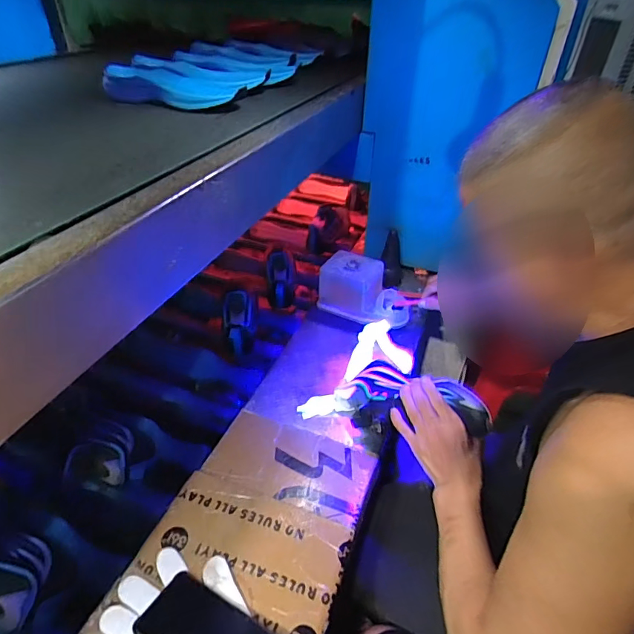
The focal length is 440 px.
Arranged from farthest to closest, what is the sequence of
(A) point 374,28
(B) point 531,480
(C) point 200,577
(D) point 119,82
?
(A) point 374,28 → (D) point 119,82 → (C) point 200,577 → (B) point 531,480

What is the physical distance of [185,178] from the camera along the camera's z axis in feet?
1.493

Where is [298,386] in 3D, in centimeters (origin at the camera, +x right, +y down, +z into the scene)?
(-3.5, 12.8, 81.0)

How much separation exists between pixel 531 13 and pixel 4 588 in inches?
46.19

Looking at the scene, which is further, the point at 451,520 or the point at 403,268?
the point at 403,268

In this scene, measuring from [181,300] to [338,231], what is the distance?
55.7 cm

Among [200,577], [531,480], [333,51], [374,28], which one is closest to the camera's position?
[531,480]

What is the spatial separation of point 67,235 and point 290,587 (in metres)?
0.466

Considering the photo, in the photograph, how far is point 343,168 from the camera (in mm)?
1013

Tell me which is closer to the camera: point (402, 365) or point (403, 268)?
point (402, 365)

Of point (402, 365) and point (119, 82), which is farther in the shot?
point (402, 365)

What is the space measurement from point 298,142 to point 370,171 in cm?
38.3

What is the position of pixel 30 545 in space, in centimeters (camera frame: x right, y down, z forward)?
(-38.1, 30.4, 58.6)

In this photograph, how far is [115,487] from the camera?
66.7 cm

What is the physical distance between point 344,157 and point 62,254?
2.546 feet

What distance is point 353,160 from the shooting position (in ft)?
3.334

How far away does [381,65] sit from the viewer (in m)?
0.891

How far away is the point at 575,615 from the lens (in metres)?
0.351

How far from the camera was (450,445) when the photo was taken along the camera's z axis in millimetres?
618

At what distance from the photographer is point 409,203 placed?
103.0 cm

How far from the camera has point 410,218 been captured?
1058 millimetres

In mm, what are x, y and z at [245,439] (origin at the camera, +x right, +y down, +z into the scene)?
(-115, 197, 708)

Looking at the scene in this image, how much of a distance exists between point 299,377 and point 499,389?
75.8 cm
